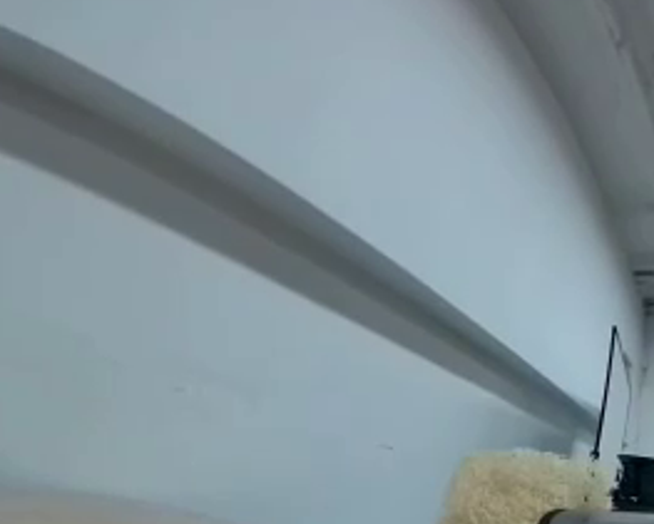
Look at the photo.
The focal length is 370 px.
Query: Camera distance of pixel x=287, y=234?
Result: 0.97 m or so.
Query: How far away does pixel x=336, y=406 sit from the point where this was shot?
Result: The depth is 0.97 m.
Query: Measure pixel x=603, y=301 to pixel x=468, y=343, straight line.
Result: Roughly 1.34 m in a straight line.
Query: Judge whether pixel x=530, y=83 lies more than 2.1 m away from the camera. Yes or no?
Result: no
Query: between pixel x=123, y=301 and pixel x=555, y=70 which is further from camera
Result: Pixel x=555, y=70 is further.
Query: what depth is pixel x=468, y=343 at
Result: 1.28 m or so.
